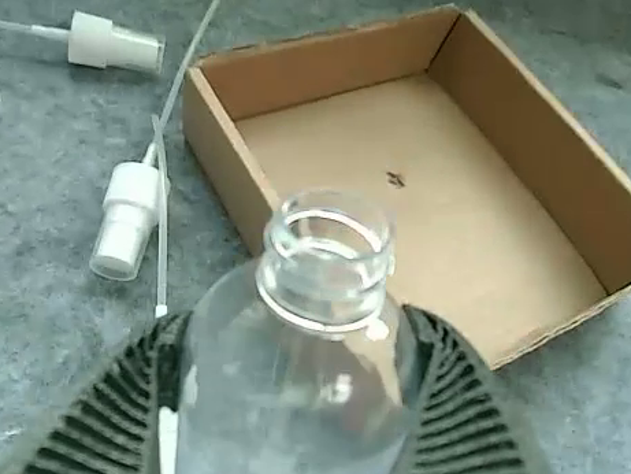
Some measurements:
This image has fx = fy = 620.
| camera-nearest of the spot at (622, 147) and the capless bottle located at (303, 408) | The capless bottle located at (303, 408). |
